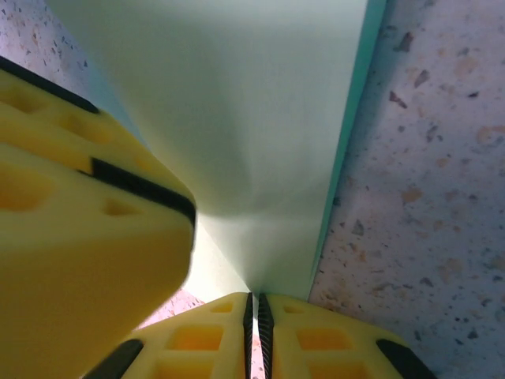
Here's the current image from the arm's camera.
Is the blue edge strip on the left or right of the gripper as seen in the photo?
Right
In the wrist camera image, does the gripper need to move up or down to point straight at the blue edge strip?
Up
